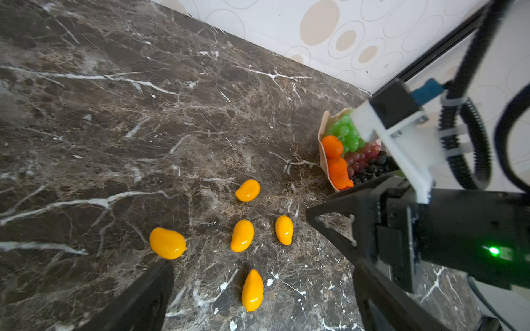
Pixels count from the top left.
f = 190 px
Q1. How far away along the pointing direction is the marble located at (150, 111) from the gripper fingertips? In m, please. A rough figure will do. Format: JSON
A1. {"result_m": 0.21}

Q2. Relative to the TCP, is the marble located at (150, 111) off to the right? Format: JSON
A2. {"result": false}

